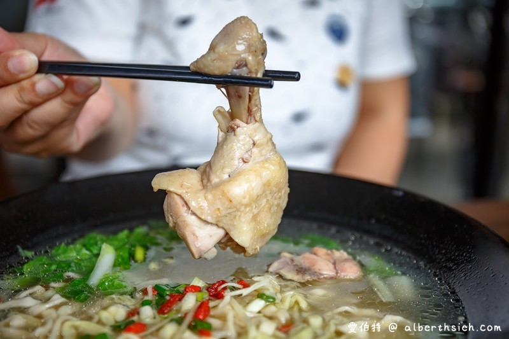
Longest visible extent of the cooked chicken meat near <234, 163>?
Roughly 12.4 cm.
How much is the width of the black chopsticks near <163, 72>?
Roughly 0.7 cm.
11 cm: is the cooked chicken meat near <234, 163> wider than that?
No.
